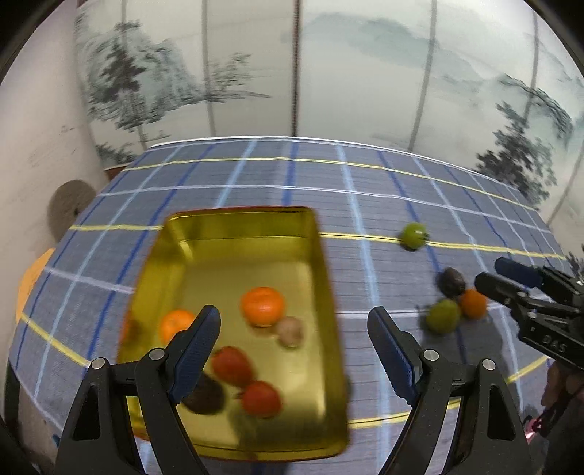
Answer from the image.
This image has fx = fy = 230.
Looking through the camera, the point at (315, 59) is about 0.590 m away.
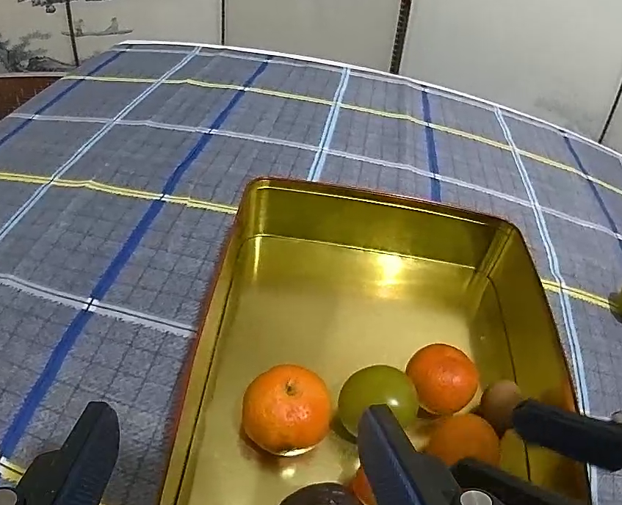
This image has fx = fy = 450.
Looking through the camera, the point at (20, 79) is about 1.265 m away.
